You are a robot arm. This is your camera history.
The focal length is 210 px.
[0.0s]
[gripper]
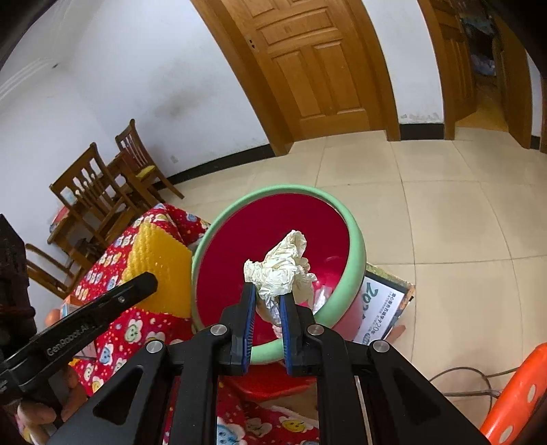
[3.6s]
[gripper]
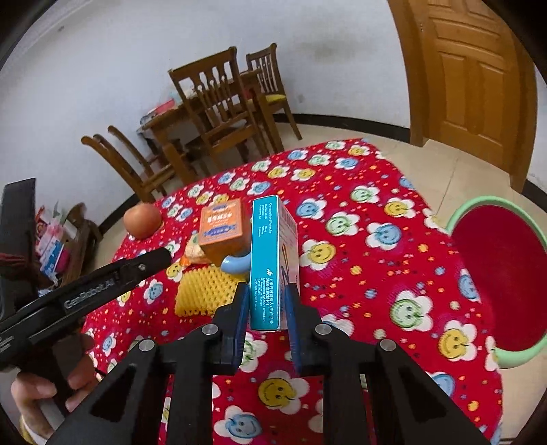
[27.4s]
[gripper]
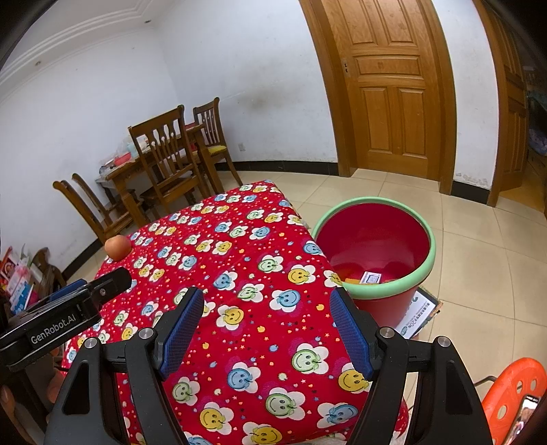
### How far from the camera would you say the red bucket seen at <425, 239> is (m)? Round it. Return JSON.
{"value_m": 0.31}

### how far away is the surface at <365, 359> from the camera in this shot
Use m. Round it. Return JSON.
{"value_m": 0.07}

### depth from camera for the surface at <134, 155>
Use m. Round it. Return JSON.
{"value_m": 1.39}

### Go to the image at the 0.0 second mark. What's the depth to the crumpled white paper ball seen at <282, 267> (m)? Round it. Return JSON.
{"value_m": 0.12}

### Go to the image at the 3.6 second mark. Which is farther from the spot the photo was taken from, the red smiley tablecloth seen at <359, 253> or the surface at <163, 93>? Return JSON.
{"value": "surface at <163, 93>"}

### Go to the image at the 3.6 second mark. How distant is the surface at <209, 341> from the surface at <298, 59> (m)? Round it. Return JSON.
{"value_m": 2.14}

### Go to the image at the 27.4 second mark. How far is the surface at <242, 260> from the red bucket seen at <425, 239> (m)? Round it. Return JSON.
{"value_m": 0.33}

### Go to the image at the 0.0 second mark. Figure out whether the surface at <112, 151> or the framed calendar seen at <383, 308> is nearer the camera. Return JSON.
{"value": "framed calendar seen at <383, 308>"}

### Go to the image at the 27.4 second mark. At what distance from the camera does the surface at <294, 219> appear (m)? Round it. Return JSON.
{"value_m": 0.39}

